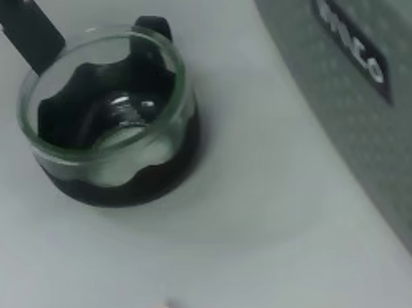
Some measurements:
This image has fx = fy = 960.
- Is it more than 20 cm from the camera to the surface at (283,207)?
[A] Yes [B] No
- [A]
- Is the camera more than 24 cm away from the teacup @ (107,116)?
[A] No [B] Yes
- [B]
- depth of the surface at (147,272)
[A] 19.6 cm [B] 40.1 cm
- [B]
